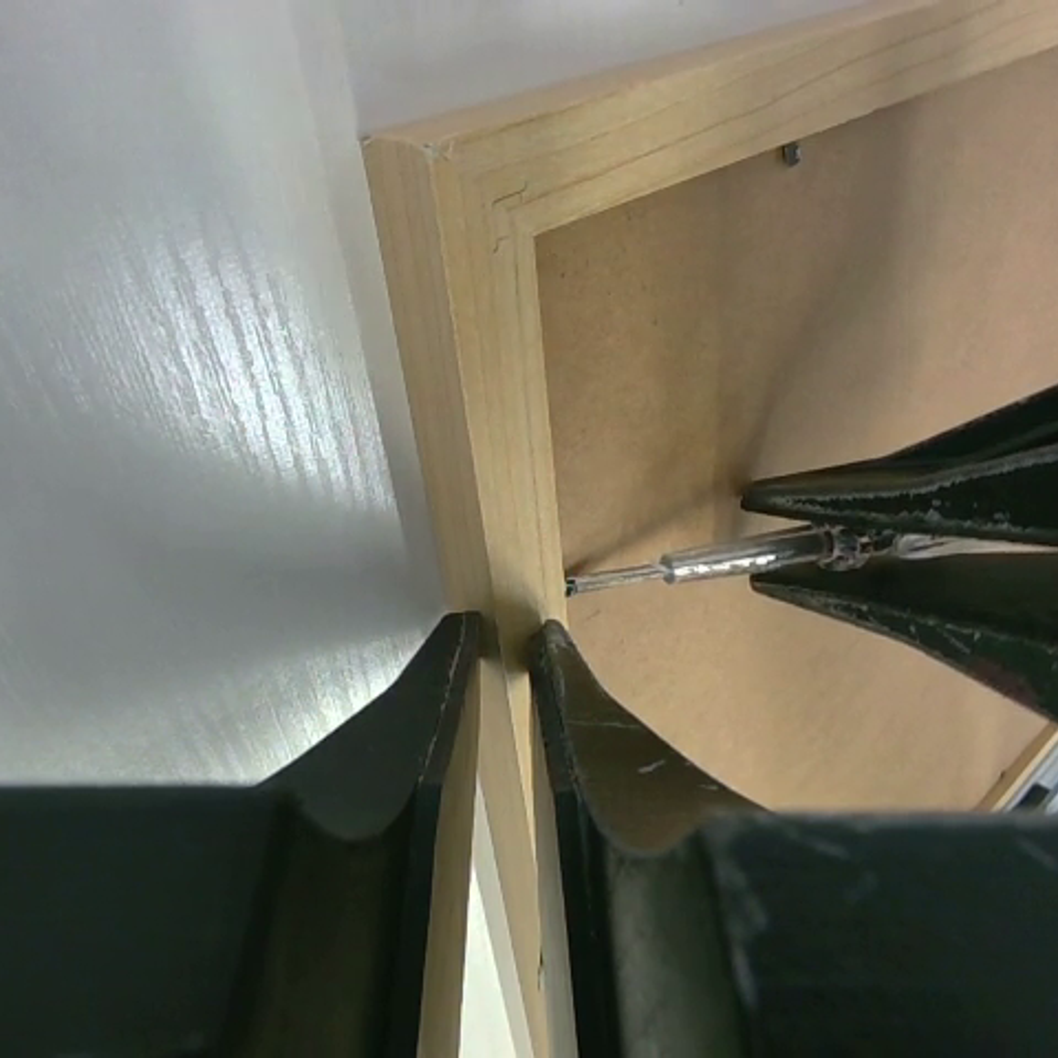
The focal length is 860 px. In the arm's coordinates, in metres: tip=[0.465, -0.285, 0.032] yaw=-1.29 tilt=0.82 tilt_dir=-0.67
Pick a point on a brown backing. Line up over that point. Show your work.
Brown backing: pixel (973, 243)
Spot straight below the gripper: (501, 641)
Gap right in the picture: about 0.163 m
Gap up in the picture: about 0.052 m
Picture right, in the arm's axes = (cos(yaw), sin(yaw)) = (cos(-1.29), sin(-1.29)) = (0.277, -0.961)
Picture up, in the arm's axes = (-sin(yaw), cos(yaw)) = (0.961, 0.277)
Move = gap right * picture right + gap up * picture up = 0.163 * (0.277, -0.961) + 0.052 * (0.961, 0.277) = (0.095, -0.142) m
New position = tip + move = (0.465, -0.285) + (0.095, -0.142) = (0.560, -0.427) m
Length of the move = sqrt(0.095^2 + (-0.142)^2) = 0.171 m
Lined up before moving (within 0.02 m)? 0.171 >= 0.02, so no
